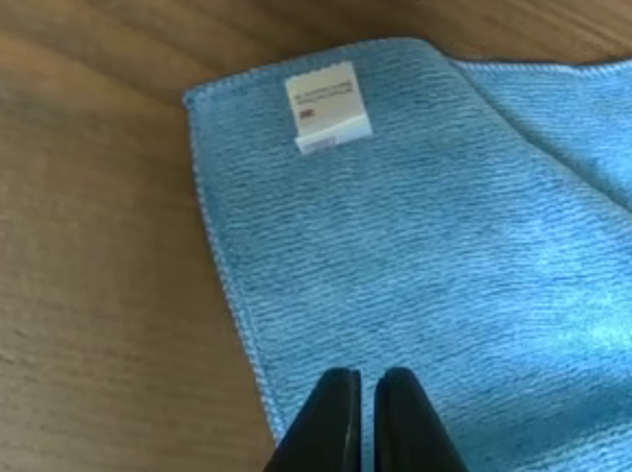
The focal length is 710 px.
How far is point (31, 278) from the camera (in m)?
0.175
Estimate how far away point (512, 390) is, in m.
0.213
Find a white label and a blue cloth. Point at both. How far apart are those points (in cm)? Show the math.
White label: pixel (326, 99), depth ~ 20.8 cm
Blue cloth: pixel (580, 243), depth ~ 21.5 cm
Gap in the image plane ~ 8.8 cm
Depth gap = 21.5 - 20.8 = 0.7 cm
Distance = sqrt(gap in the image plane**2 + depth gap**2) = sqrt(8.8**2 + 0.7**2) = 8.8 cm
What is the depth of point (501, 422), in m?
0.211
